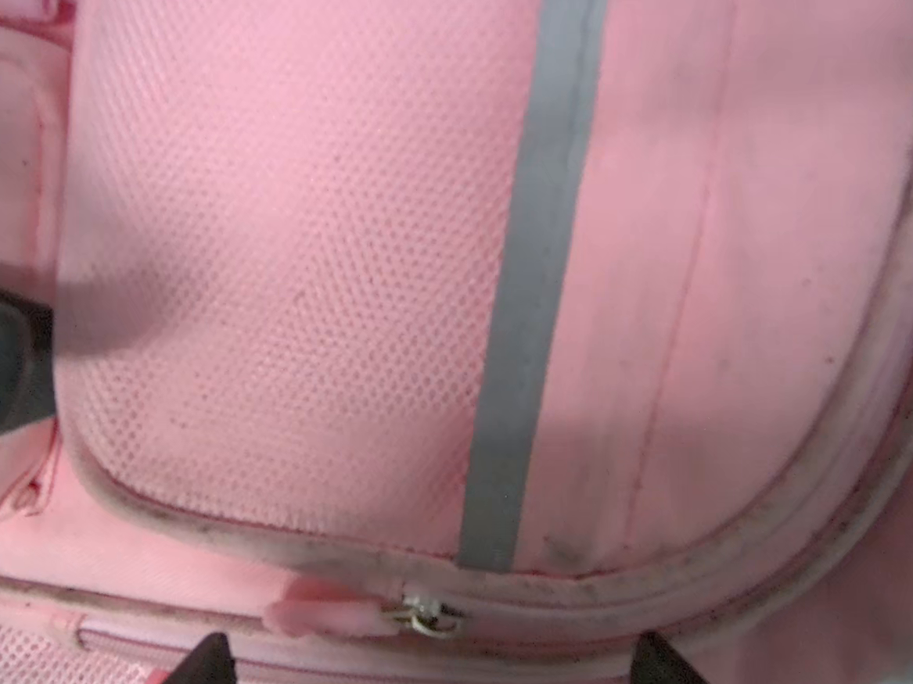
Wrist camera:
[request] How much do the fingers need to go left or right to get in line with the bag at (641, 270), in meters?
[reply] right: 0.032 meters
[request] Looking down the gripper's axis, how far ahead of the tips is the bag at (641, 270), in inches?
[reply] 0.5 inches
